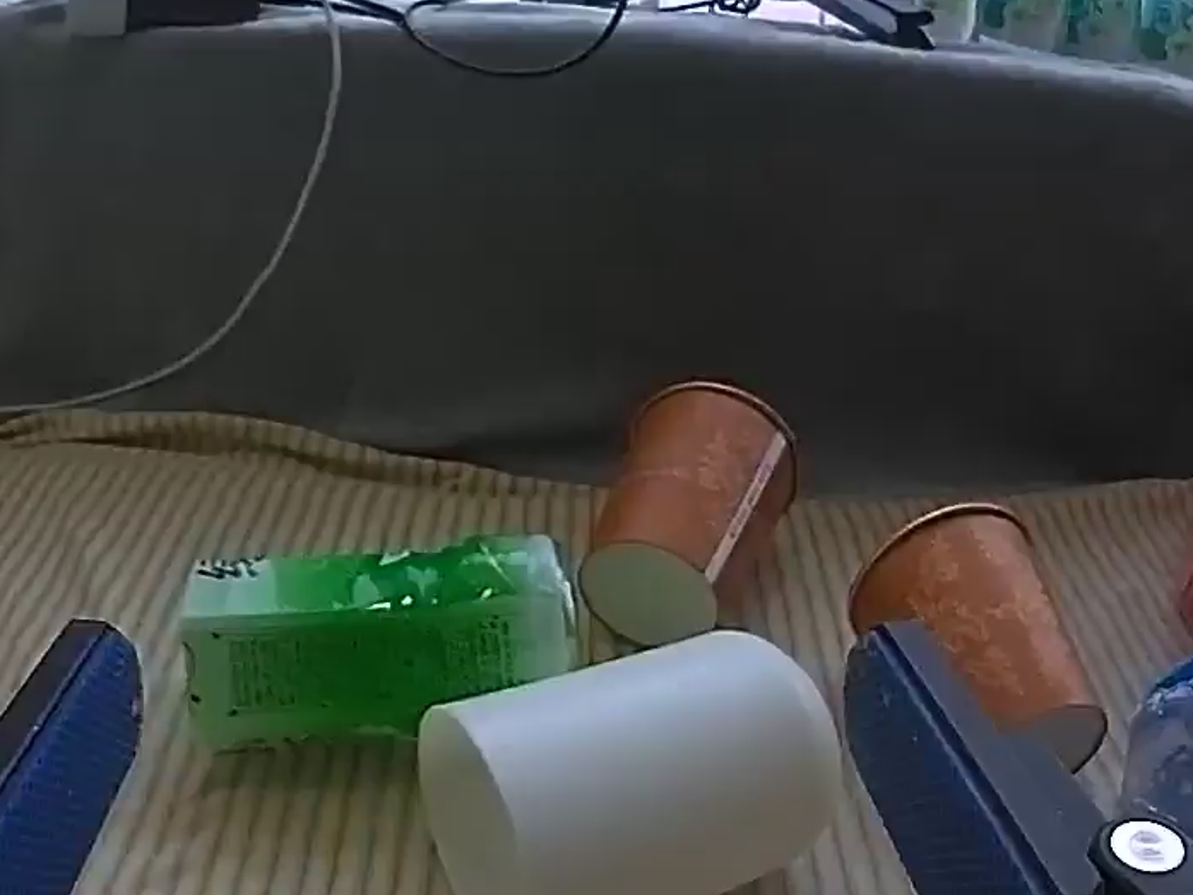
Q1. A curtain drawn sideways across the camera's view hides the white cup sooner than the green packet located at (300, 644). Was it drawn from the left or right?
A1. right

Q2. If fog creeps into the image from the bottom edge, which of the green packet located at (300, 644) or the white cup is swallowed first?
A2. the white cup

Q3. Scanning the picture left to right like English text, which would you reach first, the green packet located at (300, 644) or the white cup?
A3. the green packet

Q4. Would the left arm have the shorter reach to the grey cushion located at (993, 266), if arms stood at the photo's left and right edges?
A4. no

